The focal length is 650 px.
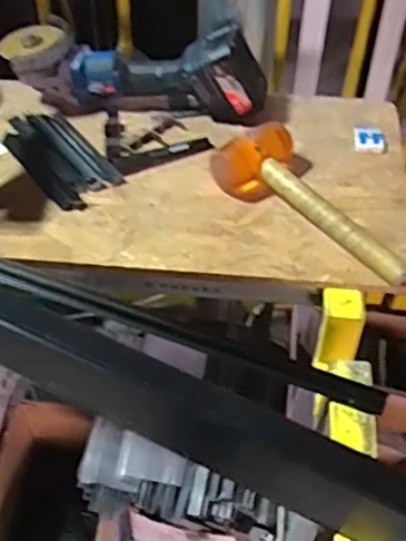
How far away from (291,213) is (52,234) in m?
0.307

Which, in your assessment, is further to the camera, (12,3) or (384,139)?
(12,3)

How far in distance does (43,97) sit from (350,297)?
0.552m

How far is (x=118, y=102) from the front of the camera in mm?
993

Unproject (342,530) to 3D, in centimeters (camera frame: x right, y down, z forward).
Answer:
(12.9, 24.1, 59.2)

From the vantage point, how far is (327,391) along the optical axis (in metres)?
0.696

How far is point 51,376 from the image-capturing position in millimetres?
811

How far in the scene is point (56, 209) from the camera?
0.866 meters

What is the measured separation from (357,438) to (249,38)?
0.619 meters

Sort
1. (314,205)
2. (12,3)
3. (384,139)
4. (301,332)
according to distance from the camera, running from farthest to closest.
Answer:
(12,3)
(301,332)
(384,139)
(314,205)

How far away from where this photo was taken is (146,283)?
31.45 inches

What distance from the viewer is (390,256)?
77.9cm

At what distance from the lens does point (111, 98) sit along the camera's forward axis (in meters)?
0.986

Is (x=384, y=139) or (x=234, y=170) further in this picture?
(x=384, y=139)

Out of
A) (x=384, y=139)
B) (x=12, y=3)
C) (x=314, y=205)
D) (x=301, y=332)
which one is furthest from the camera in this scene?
(x=12, y=3)

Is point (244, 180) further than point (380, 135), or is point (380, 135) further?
point (380, 135)

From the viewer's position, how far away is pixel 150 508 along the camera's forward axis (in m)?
1.041

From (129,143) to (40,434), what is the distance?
2.093 ft

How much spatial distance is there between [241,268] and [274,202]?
12.2 centimetres

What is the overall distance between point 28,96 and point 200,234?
39.5 cm

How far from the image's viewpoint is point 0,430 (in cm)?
119.1

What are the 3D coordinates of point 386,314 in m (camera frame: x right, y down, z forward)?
(0.465, 0.113, 1.671)

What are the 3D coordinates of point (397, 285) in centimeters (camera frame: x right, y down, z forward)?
(22.8, 1.8, 77.6)
